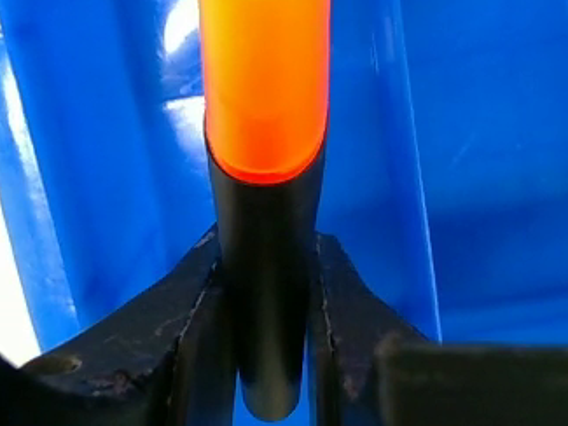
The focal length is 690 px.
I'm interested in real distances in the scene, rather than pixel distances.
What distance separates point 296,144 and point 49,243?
8.6 centimetres

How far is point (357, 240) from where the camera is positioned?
0.23 metres

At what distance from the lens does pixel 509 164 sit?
22.4 cm

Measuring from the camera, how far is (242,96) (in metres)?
0.08

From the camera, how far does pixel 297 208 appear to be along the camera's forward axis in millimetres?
95

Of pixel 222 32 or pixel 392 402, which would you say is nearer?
pixel 392 402

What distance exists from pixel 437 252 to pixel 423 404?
20.4 centimetres

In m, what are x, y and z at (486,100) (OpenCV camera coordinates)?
(0.065, -0.036, 0.217)

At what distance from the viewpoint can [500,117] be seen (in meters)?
0.22

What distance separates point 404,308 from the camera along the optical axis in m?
0.24

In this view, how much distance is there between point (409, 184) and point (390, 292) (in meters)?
0.06

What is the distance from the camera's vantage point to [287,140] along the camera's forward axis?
0.08 meters

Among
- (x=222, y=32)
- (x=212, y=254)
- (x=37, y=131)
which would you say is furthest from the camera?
(x=37, y=131)

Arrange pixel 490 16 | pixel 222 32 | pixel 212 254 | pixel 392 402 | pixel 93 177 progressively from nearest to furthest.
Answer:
pixel 392 402
pixel 222 32
pixel 212 254
pixel 93 177
pixel 490 16

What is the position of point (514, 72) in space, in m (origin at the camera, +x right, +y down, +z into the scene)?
(0.074, -0.045, 0.215)

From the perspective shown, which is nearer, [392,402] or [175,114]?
[392,402]

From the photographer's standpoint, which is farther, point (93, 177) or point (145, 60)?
point (145, 60)

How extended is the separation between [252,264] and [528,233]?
156mm

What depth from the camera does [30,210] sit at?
5.84 inches

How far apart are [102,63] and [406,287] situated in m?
0.12

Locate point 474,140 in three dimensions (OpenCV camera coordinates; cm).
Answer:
(6.2, -2.4, 22.1)

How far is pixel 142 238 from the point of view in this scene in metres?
0.20

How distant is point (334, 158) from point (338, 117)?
1.3cm
